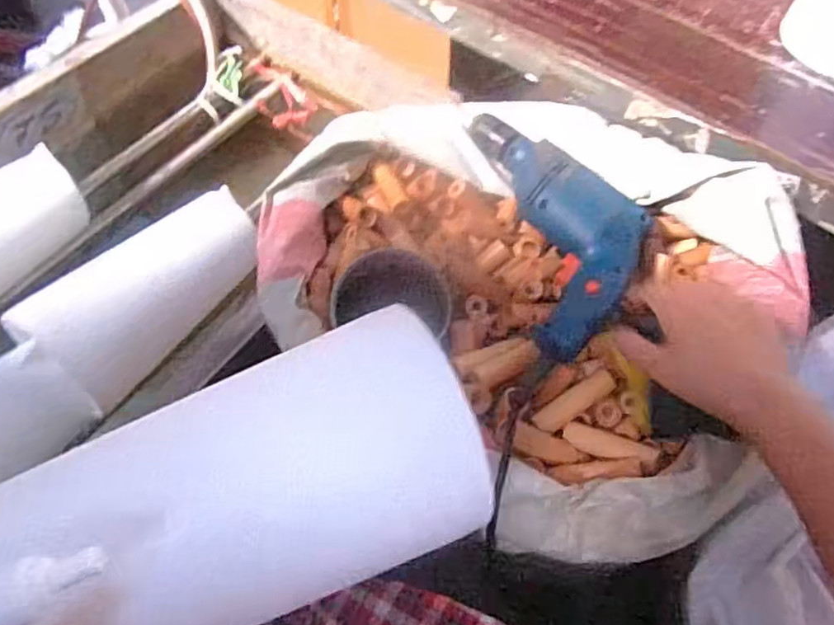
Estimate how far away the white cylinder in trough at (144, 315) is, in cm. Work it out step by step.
Endpoints: (229, 191), (57, 363)
Real size: about 24.1 cm
Size in pixels = sqrt((229 - 57)^2 + (363 - 191)^2) = 243 px
Focal length: about 640 px
Distance = focal length * real size / size in pixels = 640 * 24.1 / 243 = 63.5 cm
